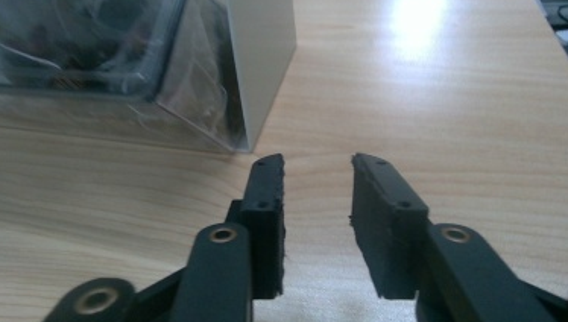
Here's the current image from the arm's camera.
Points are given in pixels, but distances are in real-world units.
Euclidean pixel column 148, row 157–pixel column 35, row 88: 7.9 centimeters
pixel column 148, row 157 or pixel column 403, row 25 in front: pixel column 148, row 157
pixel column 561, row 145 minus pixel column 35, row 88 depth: 3.7 centimeters
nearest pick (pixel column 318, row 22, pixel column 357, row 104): pixel column 357, row 104
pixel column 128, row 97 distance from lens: 12.5 centimeters
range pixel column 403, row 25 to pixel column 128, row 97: 24.2 centimeters
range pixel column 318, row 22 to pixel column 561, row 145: 21.0 centimeters
